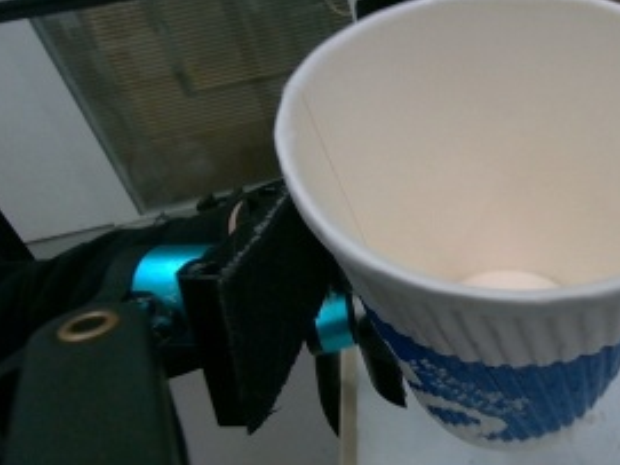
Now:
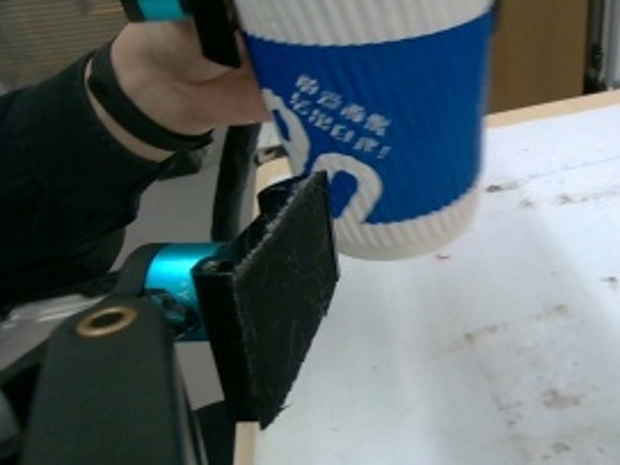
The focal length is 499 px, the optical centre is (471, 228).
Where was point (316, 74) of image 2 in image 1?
moved
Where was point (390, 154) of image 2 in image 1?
moved
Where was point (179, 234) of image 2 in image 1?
hidden
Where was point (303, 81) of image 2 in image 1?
moved
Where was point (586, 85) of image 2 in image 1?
out of view
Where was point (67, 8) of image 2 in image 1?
[174, 92]
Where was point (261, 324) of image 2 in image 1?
on the gripper
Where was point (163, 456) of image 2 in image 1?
on the gripper
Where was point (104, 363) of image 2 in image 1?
on the gripper
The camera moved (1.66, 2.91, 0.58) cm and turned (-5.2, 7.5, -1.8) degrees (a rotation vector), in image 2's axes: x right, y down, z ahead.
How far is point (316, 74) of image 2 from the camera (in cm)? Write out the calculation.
Match in image 1: it moved, so can't triangulate
Depth ≈ 11.5 cm
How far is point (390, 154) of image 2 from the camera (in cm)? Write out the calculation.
Match in image 1: it moved, so can't triangulate
Depth ≈ 12.8 cm
